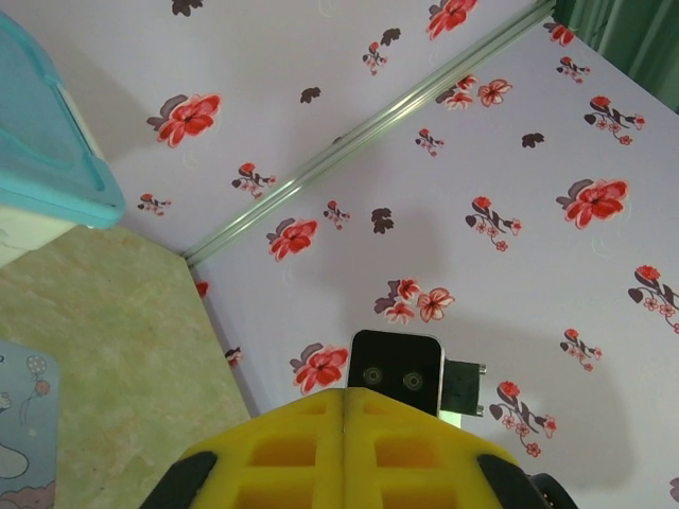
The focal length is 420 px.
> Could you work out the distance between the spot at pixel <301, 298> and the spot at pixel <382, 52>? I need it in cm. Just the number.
49.8
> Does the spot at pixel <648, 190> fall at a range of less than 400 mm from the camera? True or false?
False
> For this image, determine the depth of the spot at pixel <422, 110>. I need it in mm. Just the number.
898
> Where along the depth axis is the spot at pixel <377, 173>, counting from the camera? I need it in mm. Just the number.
883
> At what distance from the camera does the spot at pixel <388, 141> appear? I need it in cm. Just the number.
89.8
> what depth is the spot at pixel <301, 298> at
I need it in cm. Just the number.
84.5
